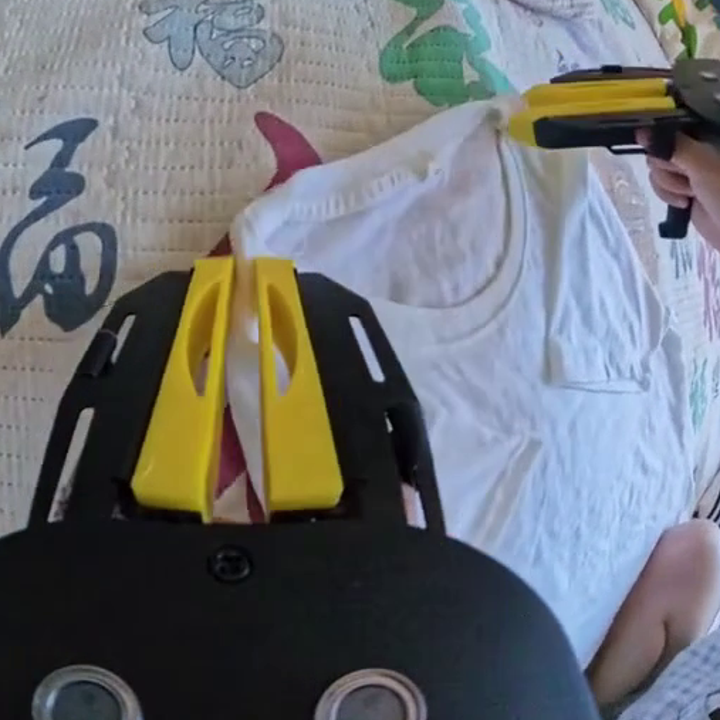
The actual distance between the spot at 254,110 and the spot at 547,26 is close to 41.8 cm.
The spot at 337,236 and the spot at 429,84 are 14.1 cm apart.
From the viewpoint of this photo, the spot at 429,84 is 23.7 cm away.
